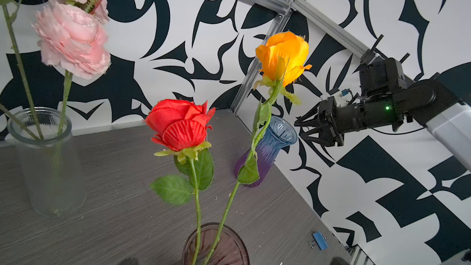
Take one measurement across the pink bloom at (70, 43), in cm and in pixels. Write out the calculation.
True size ≈ 6.7 cm
Edges: (62, 67), (83, 10)
Size in the image = sqrt((83 - 62)^2 + (67 - 10)^2) = 61 px
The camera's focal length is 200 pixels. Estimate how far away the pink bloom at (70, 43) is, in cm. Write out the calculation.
Depth = focal length * true size / size in the image = 200 * 6.7 / 61 = 22.0 cm
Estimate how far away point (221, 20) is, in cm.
59.7
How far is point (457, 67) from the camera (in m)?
0.469
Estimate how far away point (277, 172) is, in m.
0.788
